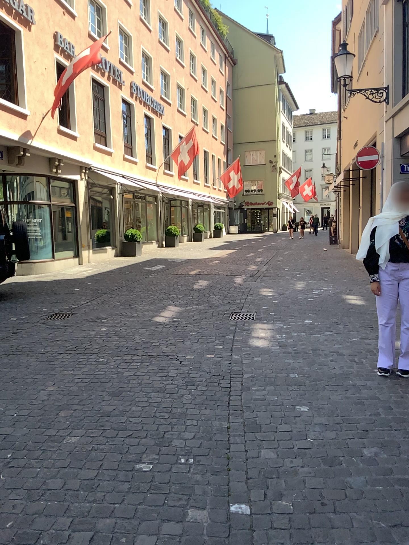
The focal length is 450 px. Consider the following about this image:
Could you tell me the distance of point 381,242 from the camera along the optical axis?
3.82 metres

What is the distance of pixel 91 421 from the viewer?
312 cm

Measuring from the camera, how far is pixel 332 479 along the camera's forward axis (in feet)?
7.84

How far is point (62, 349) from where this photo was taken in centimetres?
497

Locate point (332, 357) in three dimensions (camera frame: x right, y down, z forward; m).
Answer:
(1.24, 0.85, 4.46)

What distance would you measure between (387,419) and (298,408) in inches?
23.9

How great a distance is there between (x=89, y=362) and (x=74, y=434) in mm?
1598

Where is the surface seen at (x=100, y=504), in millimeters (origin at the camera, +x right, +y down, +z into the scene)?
(-506, 1125, 2188)

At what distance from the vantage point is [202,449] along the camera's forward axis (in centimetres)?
275

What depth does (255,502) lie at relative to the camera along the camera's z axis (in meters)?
2.21

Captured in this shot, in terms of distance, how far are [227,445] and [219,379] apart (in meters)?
1.20

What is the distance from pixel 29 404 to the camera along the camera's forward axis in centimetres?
344

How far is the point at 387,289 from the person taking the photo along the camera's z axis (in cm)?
381

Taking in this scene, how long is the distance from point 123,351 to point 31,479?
247 cm

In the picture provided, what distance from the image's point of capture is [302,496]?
88.6 inches

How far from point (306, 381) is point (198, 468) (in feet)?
5.32

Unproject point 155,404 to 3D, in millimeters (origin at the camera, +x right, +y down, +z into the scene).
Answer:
(-376, 1007, 3426)
